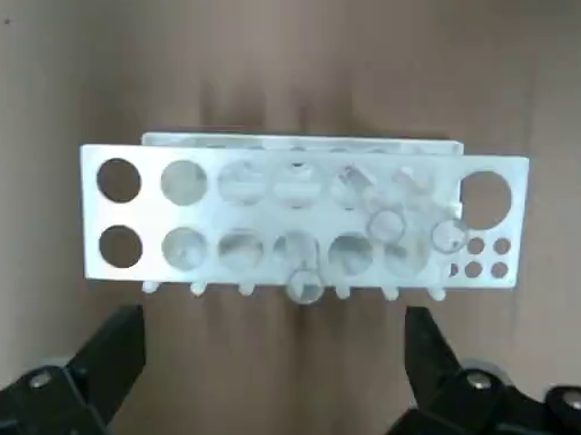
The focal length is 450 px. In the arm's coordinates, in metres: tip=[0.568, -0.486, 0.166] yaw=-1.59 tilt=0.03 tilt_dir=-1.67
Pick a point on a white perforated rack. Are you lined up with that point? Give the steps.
White perforated rack: pixel (307, 214)
Where the gripper would land: (282, 249)
Gap right in the picture ≈ 0.013 m
Gap up in the picture ≈ 0.019 m
Picture right, in the arm's axes = (cos(yaw), sin(yaw)) = (cos(-1.59), sin(-1.59)) = (-0.019, -1.000)
Picture up, in the arm's axes = (-sin(yaw), cos(yaw)) = (1.000, -0.019)
Move = gap right * picture right + gap up * picture up = 0.013 * (-0.019, -1.000) + 0.019 * (1.000, -0.019) = (0.019, -0.013) m
Goal = tip + move = (0.568, -0.486) + (0.019, -0.013) = (0.587, -0.499) m
Distance to move = sqrt(0.019^2 + (-0.013)^2) = 0.023 m
Lined up (within 0.02 m)? 0.023 >= 0.02, so no
